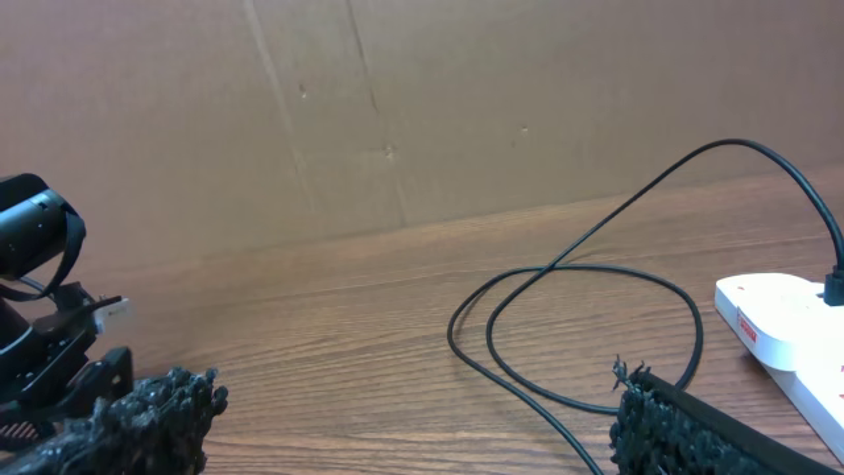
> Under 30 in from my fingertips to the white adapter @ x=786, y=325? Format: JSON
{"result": true}
